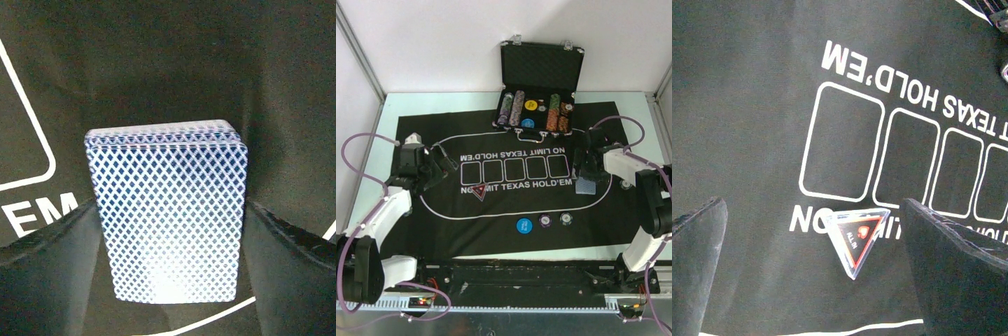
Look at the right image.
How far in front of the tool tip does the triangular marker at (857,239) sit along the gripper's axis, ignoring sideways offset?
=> 0.040 m.
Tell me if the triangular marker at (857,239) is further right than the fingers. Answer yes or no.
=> Yes.
